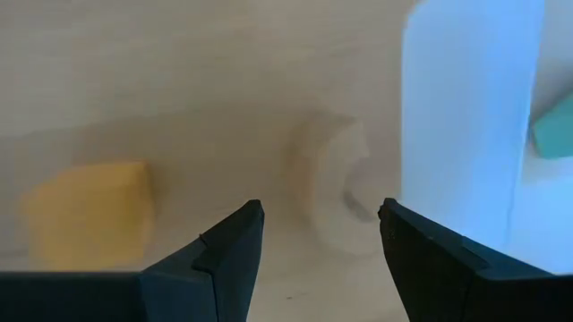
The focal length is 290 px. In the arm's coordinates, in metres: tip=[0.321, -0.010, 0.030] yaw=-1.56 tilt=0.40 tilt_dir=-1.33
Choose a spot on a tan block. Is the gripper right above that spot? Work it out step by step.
Tan block: at (88, 210)
Going straight down, the gripper lands at: (281, 185)
Offset right in the picture ≈ -0.079 m
Offset up in the picture ≈ 0.003 m
Picture right, in the arm's axes = (cos(yaw), sin(yaw)) = (cos(-1.56), sin(-1.56)) = (0.011, -1.000)
Picture up, in the arm's axes = (-sin(yaw), cos(yaw)) = (1.000, 0.011)
Move = offset right · picture right + offset up · picture up = -0.079 · (0.011, -1.000) + 0.003 · (1.000, 0.011) = (0.002, 0.079) m
Target = tip + move = (0.321, -0.010) + (0.002, 0.079) = (0.323, 0.069) m
Length of the move = √(0.002² + 0.079²) = 0.079 m
Lined up (within 0.02 m)? 0.079 ≥ 0.02, so no
